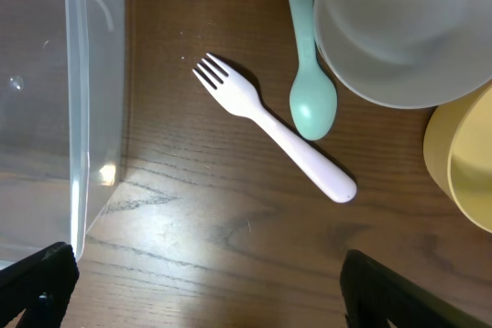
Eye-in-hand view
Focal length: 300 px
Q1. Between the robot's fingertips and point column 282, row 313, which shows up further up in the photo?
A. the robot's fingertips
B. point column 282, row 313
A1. A.

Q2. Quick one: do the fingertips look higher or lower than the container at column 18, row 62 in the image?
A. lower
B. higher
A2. A.

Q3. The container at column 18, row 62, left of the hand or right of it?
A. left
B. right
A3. A.

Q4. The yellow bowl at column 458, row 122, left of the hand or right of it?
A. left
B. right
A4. B.

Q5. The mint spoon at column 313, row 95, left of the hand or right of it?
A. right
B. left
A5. A.

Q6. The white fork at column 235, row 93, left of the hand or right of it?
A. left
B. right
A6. B.

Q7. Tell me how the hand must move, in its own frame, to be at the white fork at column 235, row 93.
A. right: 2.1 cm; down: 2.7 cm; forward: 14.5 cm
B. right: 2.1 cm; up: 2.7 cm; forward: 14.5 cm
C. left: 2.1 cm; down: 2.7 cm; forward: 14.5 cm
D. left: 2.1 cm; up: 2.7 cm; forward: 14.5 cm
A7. B.

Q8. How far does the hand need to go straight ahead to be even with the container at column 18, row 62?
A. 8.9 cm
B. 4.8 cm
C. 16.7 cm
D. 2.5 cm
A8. C.

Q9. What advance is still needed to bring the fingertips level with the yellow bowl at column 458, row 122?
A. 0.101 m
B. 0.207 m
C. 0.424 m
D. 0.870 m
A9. A.

